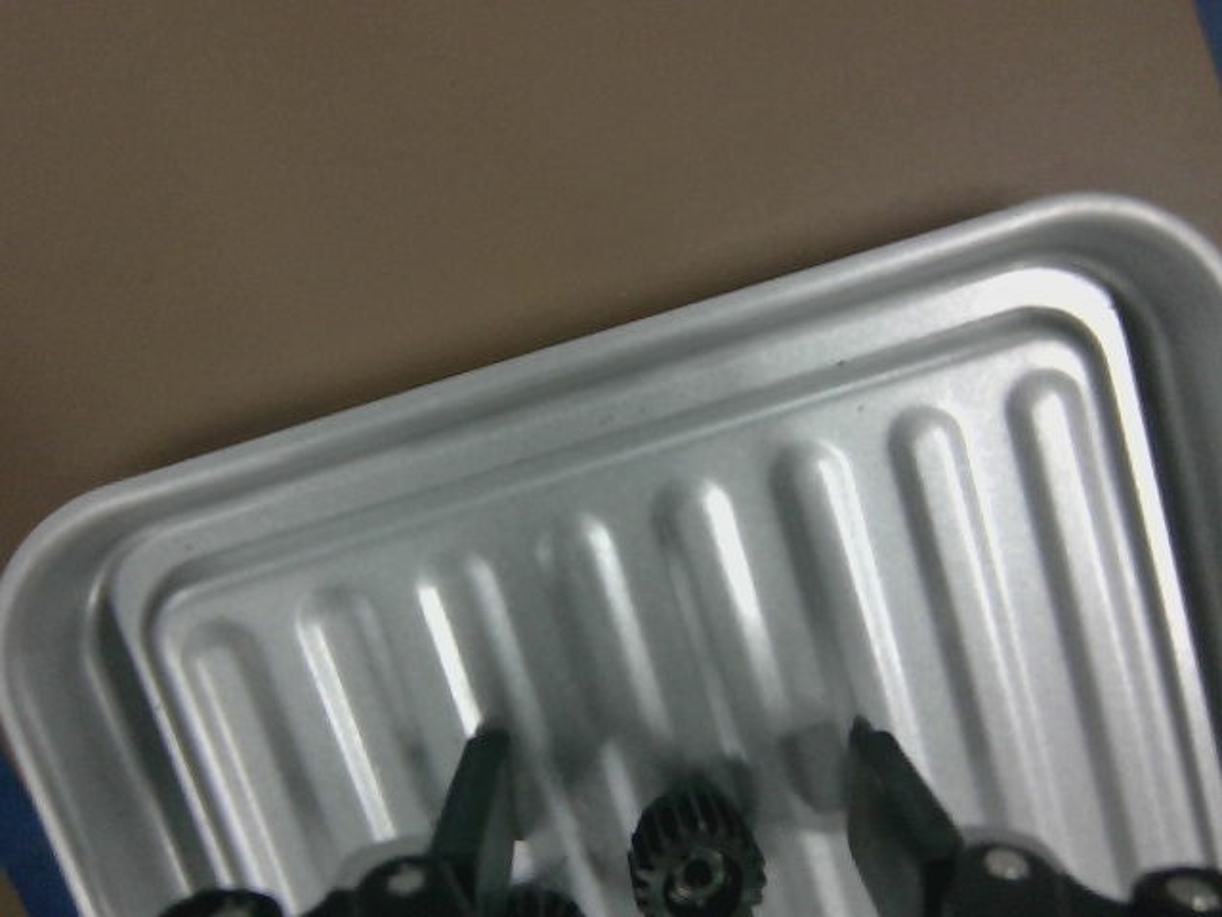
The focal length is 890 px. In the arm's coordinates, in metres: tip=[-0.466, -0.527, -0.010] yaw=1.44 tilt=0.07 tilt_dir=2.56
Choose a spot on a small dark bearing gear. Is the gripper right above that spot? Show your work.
Small dark bearing gear: pixel (697, 866)
Spot straight below the gripper: (680, 778)
Gap right in the image: about 0.001 m
Gap up in the image: about -0.009 m
Image right, in the arm's axes = (cos(yaw), sin(yaw)) = (cos(1.44), sin(1.44)) = (0.130, 0.991)
Image up, in the arm's axes = (-sin(yaw), cos(yaw)) = (-0.991, 0.130)
Move = gap right * image right + gap up * image up = 0.001 * (0.130, 0.991) + (-0.009) * (-0.991, 0.130) = (0.009, 0.000) m
Target = tip + move = (-0.466, -0.527) + (0.009, 0.000) = (-0.457, -0.527) m
Distance to move = sqrt(0.009^2 + 0.000^2) = 0.009 m
Lined up (within 0.02 m)? 0.009 < 0.02, so yes
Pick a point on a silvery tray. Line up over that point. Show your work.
Silvery tray: pixel (575, 423)
Spot straight below the gripper: (680, 778)
Gap right in the image: about -0.017 m
Gap up in the image: about 0.064 m
Image right, in the arm's axes = (cos(yaw), sin(yaw)) = (cos(1.44), sin(1.44)) = (0.130, 0.991)
Image up, in the arm's axes = (-sin(yaw), cos(yaw)) = (-0.991, 0.130)
Move = gap right * image right + gap up * image up = -0.017 * (0.130, 0.991) + 0.064 * (-0.991, 0.130) = (-0.066, -0.009) m
Target = tip + move = (-0.466, -0.527) + (-0.066, -0.009) = (-0.532, -0.536) m
Distance to move = sqrt((-0.066)^2 + (-0.009)^2) = 0.067 m
Already lined up (within 0.02 m)? 0.067 >= 0.02, so no
